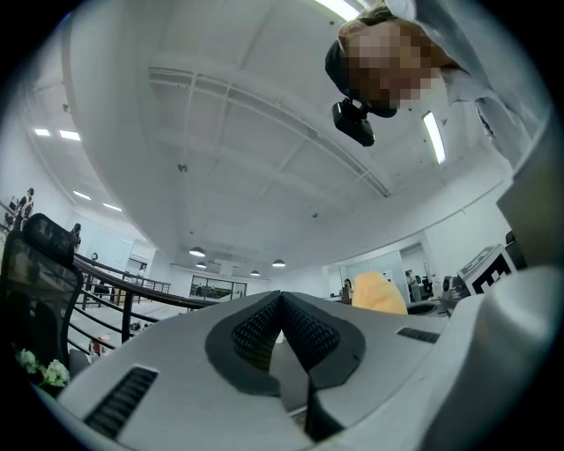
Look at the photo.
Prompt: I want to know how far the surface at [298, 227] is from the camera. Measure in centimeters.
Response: 533.1 cm or so.

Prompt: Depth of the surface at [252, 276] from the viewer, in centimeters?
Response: The surface at [252, 276] sits about 843.0 cm away.

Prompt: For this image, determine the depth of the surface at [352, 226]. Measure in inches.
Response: Close to 164.4 in.

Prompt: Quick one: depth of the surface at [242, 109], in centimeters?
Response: Somewhere near 179.5 cm.

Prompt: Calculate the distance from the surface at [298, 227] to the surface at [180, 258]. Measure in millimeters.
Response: It's about 7345 mm.

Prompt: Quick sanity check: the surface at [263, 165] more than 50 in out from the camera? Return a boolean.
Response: true

